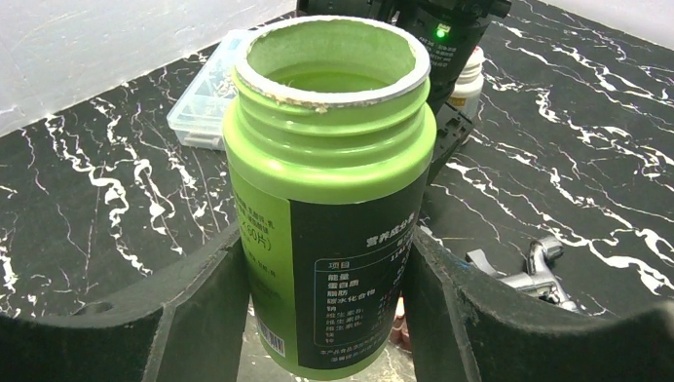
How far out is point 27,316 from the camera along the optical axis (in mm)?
373

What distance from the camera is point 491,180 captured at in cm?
45.0

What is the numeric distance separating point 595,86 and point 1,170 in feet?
2.462

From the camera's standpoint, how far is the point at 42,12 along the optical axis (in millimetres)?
490

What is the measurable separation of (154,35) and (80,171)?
0.230 meters

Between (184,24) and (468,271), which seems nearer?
(468,271)

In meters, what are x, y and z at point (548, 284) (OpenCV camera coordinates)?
(0.175, 0.077, 0.349)

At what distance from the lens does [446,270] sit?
100mm

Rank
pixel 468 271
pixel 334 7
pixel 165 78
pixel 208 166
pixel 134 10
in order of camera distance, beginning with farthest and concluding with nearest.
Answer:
pixel 165 78 > pixel 134 10 > pixel 208 166 > pixel 334 7 > pixel 468 271

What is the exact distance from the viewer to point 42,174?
0.486 meters

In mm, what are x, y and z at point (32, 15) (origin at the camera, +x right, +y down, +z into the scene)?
(-362, -209, 486)

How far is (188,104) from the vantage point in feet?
1.604

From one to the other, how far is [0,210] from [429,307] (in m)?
0.524

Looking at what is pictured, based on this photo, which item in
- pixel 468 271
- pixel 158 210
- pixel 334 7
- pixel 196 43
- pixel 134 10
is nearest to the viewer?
pixel 468 271

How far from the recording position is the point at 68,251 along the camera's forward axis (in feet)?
1.363

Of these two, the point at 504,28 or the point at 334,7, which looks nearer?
the point at 334,7

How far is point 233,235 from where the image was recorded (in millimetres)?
127

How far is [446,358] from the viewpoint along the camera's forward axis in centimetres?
9.2

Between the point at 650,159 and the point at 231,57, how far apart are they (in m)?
0.516

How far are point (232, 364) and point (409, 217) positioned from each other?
66 millimetres

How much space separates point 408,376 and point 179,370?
28.5cm

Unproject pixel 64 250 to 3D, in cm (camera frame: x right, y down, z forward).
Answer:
(-27.2, 6.0, 41.6)

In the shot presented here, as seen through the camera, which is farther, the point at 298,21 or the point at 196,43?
the point at 196,43
